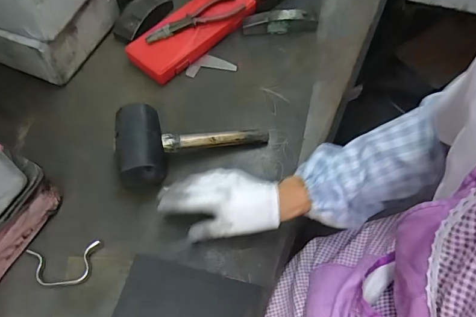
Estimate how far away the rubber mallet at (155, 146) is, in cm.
54.9
